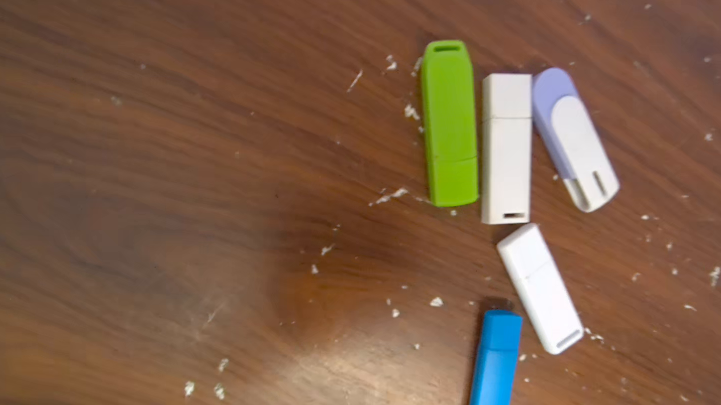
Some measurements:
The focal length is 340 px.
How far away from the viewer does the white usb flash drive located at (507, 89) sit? Depth: 0.134 m.
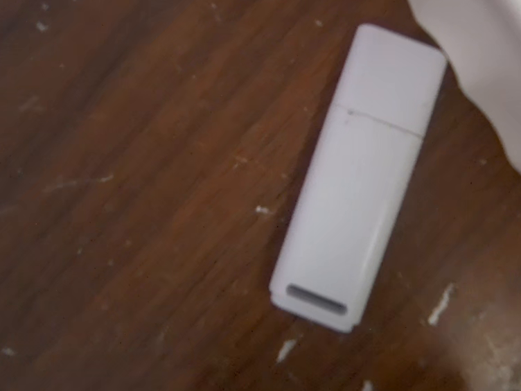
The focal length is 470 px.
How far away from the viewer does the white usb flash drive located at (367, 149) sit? Depth: 0.096 m.
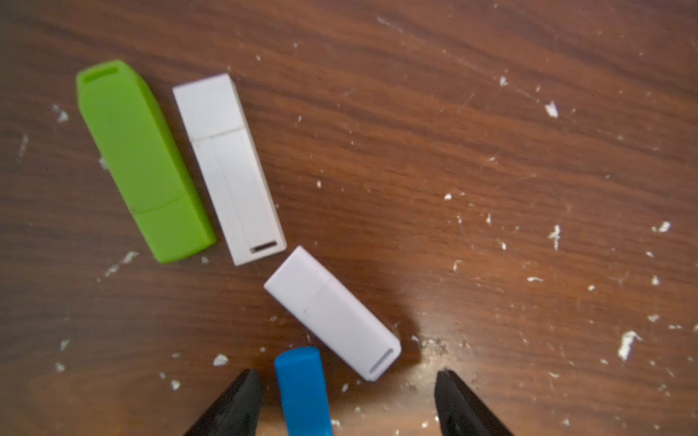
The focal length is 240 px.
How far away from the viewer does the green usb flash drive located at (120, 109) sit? Depth: 0.070 m.
